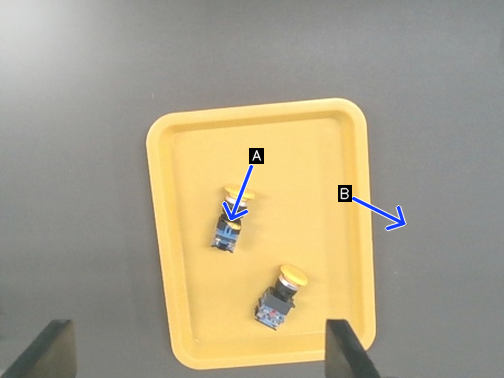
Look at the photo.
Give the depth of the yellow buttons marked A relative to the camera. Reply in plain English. The yellow buttons marked A sits about 20.6 inches away.
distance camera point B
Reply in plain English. Somewhere near 22.5 inches.
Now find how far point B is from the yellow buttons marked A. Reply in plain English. Just about 9.0 inches.
